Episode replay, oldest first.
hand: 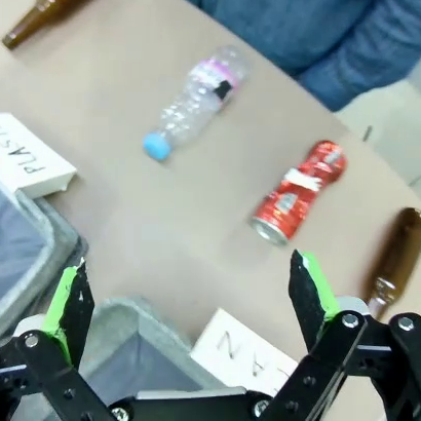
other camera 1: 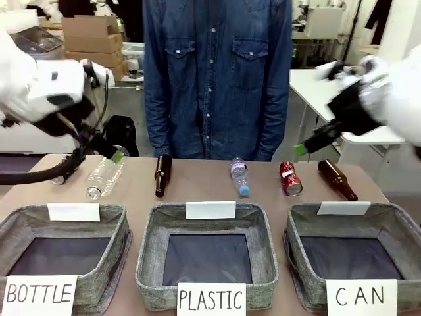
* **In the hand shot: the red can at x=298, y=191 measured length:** 13.8 centimetres
